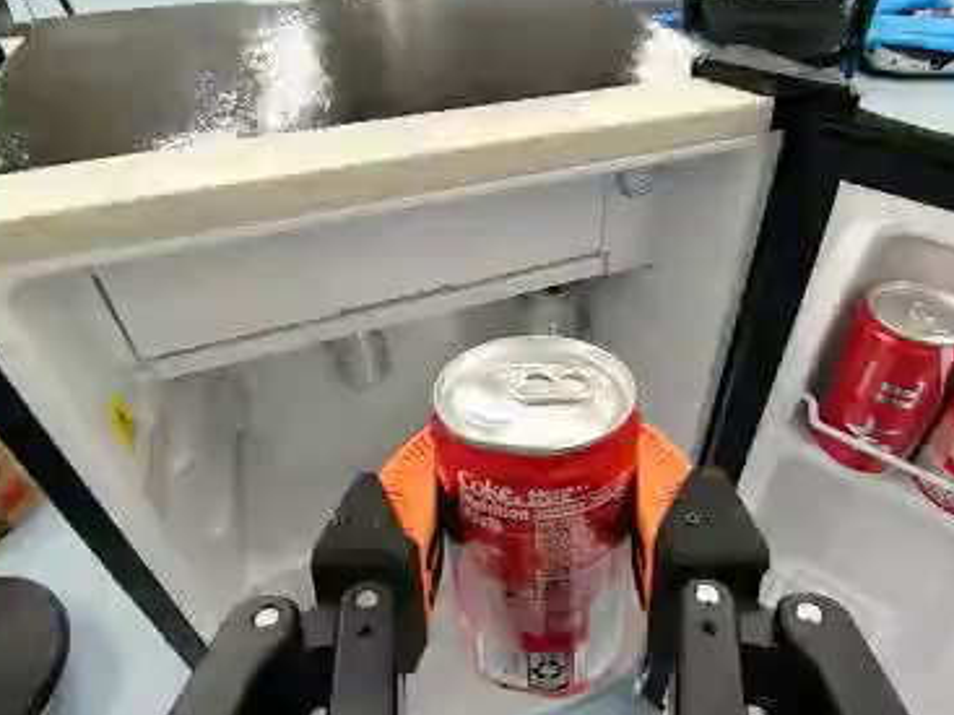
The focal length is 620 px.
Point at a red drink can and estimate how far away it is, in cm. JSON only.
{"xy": [534, 412], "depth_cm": 16.7}
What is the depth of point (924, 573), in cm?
37.8
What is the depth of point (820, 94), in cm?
34.1
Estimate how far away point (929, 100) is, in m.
2.668
